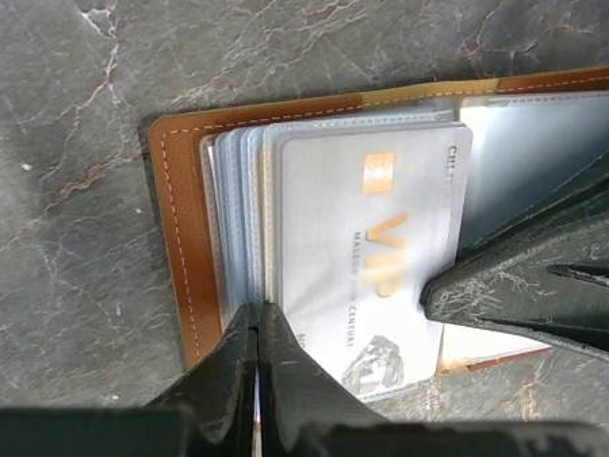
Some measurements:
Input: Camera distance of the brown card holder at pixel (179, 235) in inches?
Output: 5.6
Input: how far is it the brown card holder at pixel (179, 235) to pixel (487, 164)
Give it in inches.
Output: 3.7
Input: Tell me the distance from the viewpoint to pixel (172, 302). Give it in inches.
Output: 5.9
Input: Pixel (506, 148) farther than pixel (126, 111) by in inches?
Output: 1.3
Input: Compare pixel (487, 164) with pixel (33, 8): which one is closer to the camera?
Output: pixel (33, 8)
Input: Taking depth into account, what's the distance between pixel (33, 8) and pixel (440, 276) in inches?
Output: 5.1
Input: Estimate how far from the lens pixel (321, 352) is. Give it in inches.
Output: 6.4
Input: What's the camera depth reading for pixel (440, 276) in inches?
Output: 6.4
